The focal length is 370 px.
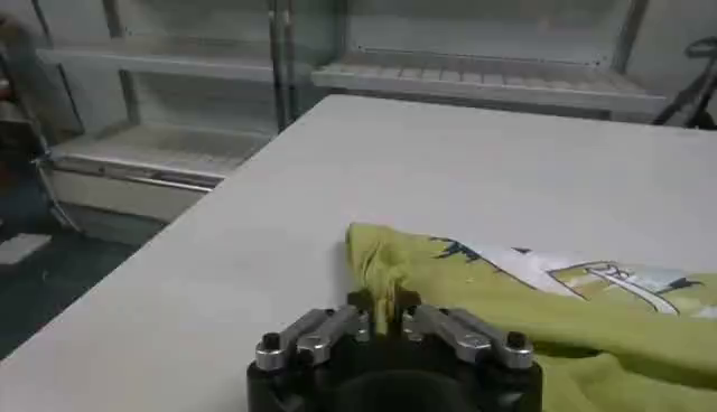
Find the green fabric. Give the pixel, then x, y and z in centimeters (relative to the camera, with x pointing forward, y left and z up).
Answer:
(583, 325), at (20.0, -12.2, -6.3)

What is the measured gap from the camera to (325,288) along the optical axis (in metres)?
0.241

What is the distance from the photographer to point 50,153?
1411mm

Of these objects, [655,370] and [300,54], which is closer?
[655,370]

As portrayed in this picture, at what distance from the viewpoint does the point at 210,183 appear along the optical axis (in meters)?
1.272

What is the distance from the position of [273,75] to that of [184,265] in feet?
2.715

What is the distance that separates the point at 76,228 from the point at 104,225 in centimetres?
15.6

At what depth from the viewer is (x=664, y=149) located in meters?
0.462

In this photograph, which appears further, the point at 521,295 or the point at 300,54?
the point at 300,54

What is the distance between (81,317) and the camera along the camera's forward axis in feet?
0.709

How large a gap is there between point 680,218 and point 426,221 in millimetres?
229

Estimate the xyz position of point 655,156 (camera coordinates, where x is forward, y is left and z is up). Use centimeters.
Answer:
(44.4, -35.9, 6.6)

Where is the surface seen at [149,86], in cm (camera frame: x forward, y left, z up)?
(157.6, 90.2, 53.2)

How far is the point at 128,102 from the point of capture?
162.8 centimetres

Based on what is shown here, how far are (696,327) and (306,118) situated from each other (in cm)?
46.4

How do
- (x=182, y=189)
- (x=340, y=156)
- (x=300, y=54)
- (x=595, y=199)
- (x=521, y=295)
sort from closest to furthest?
(x=521, y=295), (x=595, y=199), (x=340, y=156), (x=300, y=54), (x=182, y=189)

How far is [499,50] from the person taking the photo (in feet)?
4.048

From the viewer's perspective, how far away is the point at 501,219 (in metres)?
0.317
